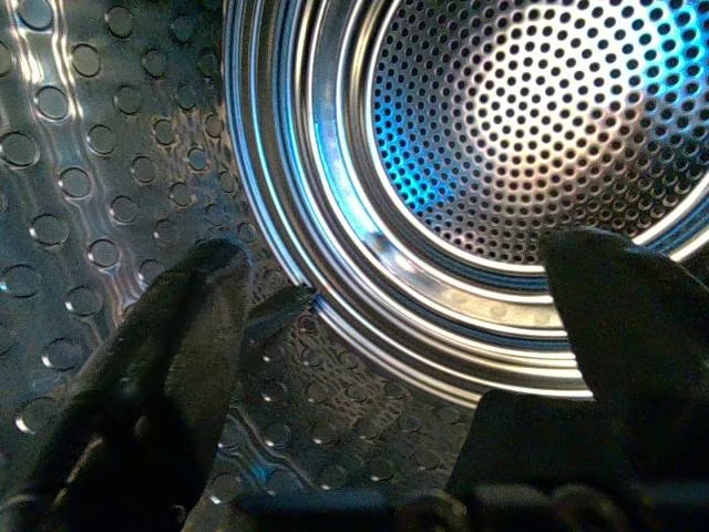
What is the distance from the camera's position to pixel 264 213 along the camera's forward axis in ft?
1.60

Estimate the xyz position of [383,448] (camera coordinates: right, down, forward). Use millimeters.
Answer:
(28, 184, 437)

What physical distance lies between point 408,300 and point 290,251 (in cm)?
14.0

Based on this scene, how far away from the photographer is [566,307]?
0.09m

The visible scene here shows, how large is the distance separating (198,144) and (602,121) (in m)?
0.39

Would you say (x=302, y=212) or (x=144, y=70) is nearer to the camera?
(x=144, y=70)

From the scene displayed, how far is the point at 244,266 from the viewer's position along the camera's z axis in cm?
9.2

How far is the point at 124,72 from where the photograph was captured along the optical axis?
35.2cm

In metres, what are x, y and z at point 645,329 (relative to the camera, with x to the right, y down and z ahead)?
(0.046, 0.011, 0.070)

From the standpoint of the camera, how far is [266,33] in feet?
1.39

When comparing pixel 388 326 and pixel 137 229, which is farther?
pixel 388 326

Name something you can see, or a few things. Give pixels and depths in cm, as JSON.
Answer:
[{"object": "open washer drum", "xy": [531, 123], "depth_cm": 43.4}]

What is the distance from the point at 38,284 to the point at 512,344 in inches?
15.60

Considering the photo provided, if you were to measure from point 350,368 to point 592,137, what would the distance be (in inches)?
13.04

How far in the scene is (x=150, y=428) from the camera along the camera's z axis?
0.200 feet

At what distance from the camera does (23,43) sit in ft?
0.94

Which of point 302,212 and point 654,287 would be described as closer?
point 654,287

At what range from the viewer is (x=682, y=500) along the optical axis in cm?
6.1
